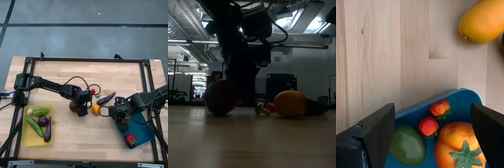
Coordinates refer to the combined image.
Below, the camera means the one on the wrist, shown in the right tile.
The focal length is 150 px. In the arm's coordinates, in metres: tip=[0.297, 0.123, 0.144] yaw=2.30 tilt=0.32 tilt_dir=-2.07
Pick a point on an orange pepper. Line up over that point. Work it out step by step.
Orange pepper: pixel (460, 144)
Going straight down, the gripper lands at: (433, 90)
Error right in the picture: about 0.036 m
Error up in the picture: about -0.066 m
Picture right, in the arm's axes = (cos(yaw), sin(yaw)) = (cos(2.30), sin(2.30)) = (-0.666, 0.746)
Picture up, in the arm's axes = (-sin(yaw), cos(yaw)) = (-0.746, -0.666)
Move = error right * picture right + error up * picture up = 0.036 * (-0.666, 0.746) + (-0.066) * (-0.746, -0.666) = (0.025, 0.071) m
Target = tip + move = (0.297, 0.123) + (0.025, 0.071) = (0.322, 0.194) m
Distance to move = sqrt(0.025^2 + 0.071^2) = 0.075 m
Lined up already (within 0.02 m)? 0.075 >= 0.02, so no
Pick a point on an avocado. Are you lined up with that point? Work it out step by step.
Avocado: pixel (407, 145)
Going straight down, the gripper lands at: (433, 90)
Error right in the picture: about -0.037 m
Error up in the picture: about -0.076 m
Picture right, in the arm's axes = (cos(yaw), sin(yaw)) = (cos(2.30), sin(2.30)) = (-0.666, 0.746)
Picture up, in the arm's axes = (-sin(yaw), cos(yaw)) = (-0.746, -0.666)
Move = error right * picture right + error up * picture up = -0.037 * (-0.666, 0.746) + (-0.076) * (-0.746, -0.666) = (0.081, 0.023) m
Target = tip + move = (0.297, 0.123) + (0.081, 0.023) = (0.378, 0.146) m
Distance to move = sqrt(0.081^2 + 0.023^2) = 0.084 m
Lined up (within 0.02 m)? 0.084 >= 0.02, so no
